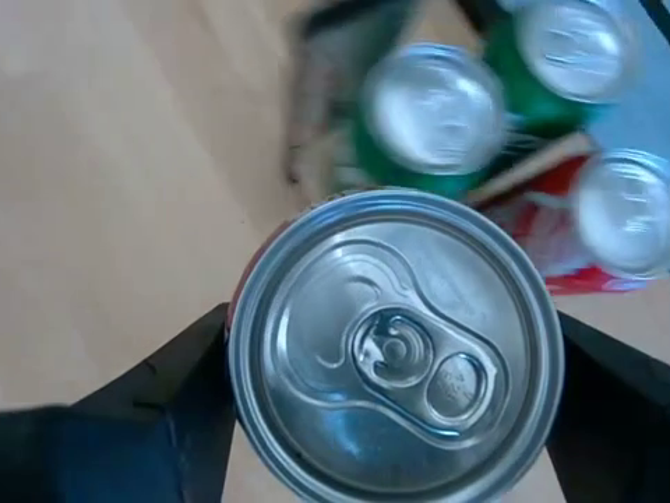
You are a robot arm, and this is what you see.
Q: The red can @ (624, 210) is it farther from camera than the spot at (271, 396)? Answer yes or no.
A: Yes.
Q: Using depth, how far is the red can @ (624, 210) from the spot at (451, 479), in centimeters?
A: Approx. 15.6 cm.
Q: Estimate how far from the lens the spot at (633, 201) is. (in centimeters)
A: Approx. 18.4 cm.
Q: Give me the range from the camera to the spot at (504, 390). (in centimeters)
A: Approx. 7.8 cm.
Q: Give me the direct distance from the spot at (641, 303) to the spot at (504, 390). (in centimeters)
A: Approx. 30.0 cm.
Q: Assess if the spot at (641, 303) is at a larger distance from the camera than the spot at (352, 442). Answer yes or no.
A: Yes.
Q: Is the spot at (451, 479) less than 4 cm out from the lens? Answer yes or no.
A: No.
